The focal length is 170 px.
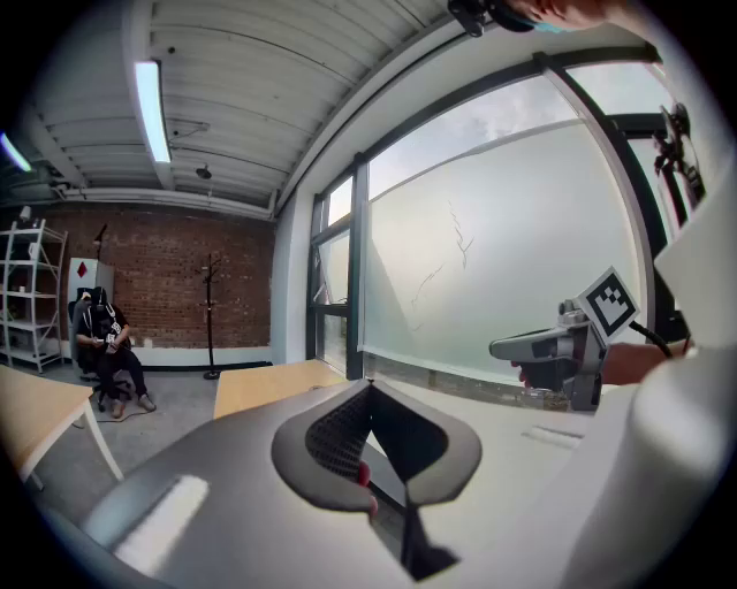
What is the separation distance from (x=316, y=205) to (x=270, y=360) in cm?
266.3

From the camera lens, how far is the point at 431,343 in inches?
37.44

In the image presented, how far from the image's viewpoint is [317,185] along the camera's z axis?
198.9 cm

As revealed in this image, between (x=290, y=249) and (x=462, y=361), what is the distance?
2035mm

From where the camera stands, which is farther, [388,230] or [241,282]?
[241,282]

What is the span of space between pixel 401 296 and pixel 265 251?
8.806ft

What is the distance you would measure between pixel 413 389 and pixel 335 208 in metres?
2.082

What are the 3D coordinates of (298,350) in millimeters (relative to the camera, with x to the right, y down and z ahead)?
(-855, 690, 1990)

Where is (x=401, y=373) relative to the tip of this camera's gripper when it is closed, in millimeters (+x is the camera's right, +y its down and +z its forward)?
(224, 511, 1051)

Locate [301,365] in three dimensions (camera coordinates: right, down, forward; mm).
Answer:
(-435, 459, 1032)

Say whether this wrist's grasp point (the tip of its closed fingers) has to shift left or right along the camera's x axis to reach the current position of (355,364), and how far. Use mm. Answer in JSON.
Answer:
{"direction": "left", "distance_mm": 117}

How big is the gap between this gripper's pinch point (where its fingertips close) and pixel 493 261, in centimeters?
87.3

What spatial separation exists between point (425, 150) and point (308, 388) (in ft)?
5.500

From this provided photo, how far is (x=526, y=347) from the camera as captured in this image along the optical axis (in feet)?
0.533

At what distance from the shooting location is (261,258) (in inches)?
106.00

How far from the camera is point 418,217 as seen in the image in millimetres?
1053

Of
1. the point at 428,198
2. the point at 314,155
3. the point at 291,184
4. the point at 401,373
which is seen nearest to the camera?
the point at 428,198

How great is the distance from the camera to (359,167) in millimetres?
1437

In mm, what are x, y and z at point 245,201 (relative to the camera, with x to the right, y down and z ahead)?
(-2172, -1639, 2486)

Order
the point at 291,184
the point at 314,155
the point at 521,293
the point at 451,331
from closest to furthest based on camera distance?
the point at 521,293 → the point at 451,331 → the point at 314,155 → the point at 291,184

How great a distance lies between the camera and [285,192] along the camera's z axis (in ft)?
7.274

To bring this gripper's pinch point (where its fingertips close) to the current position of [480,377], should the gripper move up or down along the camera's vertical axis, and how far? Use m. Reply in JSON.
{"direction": "down", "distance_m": 0.367}

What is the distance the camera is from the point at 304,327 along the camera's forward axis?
2.054m

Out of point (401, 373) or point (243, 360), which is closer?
point (401, 373)

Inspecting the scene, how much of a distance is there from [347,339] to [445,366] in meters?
0.779

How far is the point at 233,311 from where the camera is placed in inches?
93.40

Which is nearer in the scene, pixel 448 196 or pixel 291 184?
pixel 448 196
